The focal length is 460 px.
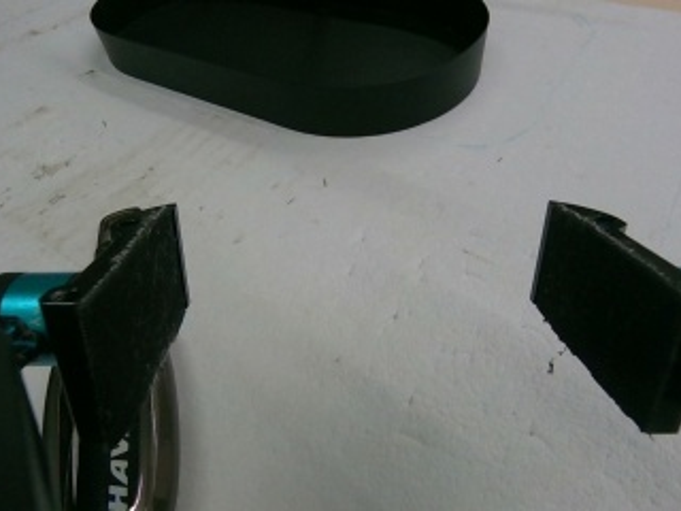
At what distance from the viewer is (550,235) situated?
0.340 ft

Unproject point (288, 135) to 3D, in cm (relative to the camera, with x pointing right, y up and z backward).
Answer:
(-2.9, 6.7, -25.6)

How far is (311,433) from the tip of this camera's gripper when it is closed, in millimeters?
62

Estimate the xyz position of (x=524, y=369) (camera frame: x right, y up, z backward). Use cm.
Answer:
(6.1, -3.8, -15.7)

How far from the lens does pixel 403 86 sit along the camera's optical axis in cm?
23.1

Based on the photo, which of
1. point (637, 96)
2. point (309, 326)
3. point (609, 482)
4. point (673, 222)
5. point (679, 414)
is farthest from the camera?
point (637, 96)

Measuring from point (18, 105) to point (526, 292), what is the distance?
13.43 inches

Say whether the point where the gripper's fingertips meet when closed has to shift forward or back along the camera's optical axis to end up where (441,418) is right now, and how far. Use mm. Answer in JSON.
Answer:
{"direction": "forward", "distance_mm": 34}

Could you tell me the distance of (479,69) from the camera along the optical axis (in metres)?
0.271

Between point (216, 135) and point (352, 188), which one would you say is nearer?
point (352, 188)

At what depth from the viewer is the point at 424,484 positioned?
0.442 ft

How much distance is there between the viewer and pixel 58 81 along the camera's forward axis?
12.80 inches

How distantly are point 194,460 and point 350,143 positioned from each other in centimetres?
16.9

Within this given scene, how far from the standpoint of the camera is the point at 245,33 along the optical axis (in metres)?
0.349

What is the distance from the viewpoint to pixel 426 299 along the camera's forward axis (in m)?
0.178

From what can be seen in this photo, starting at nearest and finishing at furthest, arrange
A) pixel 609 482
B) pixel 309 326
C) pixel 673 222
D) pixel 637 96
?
pixel 609 482 < pixel 309 326 < pixel 673 222 < pixel 637 96

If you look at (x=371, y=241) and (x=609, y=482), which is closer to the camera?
(x=609, y=482)

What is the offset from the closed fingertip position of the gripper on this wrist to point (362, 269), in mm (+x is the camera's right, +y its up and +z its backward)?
(5, 1, -77)

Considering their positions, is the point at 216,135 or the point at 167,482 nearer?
the point at 167,482

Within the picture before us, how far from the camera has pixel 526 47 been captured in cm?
30.0

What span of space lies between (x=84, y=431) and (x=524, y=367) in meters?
0.134

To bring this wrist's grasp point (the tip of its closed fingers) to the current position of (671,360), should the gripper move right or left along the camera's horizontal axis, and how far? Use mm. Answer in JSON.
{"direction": "right", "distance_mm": 47}

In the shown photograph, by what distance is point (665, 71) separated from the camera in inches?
10.61

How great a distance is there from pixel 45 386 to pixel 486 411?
0.503 ft

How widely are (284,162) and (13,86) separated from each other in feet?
0.792

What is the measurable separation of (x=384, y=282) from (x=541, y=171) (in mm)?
99

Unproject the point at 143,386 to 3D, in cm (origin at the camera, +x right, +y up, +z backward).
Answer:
(-3.6, -2.4, -8.4)
